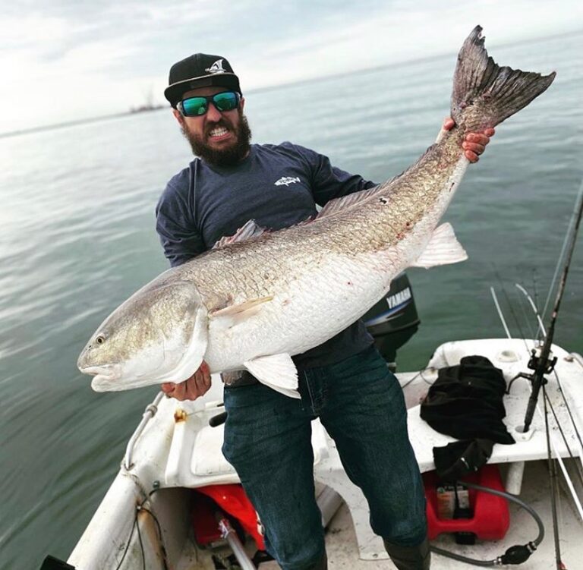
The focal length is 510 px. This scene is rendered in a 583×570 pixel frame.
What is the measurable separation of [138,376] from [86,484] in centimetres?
457

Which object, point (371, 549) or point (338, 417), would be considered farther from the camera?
point (371, 549)

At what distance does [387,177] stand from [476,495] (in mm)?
13915

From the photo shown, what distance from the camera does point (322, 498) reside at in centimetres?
393

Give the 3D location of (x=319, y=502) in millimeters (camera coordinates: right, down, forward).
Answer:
(218, 1666, 3896)

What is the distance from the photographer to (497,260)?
9.28m

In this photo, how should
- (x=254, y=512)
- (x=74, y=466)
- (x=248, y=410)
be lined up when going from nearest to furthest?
(x=248, y=410) < (x=254, y=512) < (x=74, y=466)

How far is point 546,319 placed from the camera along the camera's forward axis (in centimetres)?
711

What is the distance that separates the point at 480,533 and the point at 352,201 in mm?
2411

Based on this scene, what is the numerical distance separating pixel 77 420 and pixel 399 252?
614cm

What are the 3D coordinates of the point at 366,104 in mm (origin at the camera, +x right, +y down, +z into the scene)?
(6315, -15258, 43031)

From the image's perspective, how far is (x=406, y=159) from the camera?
18438 mm

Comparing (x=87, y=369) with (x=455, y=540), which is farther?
(x=455, y=540)

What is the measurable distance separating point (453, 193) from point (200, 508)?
304cm

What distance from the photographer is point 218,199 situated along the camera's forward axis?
9.01 feet

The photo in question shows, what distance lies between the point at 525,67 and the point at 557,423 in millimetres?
39250

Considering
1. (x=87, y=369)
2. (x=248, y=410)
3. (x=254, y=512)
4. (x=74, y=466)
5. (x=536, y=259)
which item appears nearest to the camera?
(x=87, y=369)

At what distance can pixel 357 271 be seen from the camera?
7.97 feet

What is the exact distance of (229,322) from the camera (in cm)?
224

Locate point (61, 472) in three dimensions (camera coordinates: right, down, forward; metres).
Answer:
(-2.79, 2.28, 6.20)

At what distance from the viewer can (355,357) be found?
105 inches

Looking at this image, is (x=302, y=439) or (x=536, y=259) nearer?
(x=302, y=439)

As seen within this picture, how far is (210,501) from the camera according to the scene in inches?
158
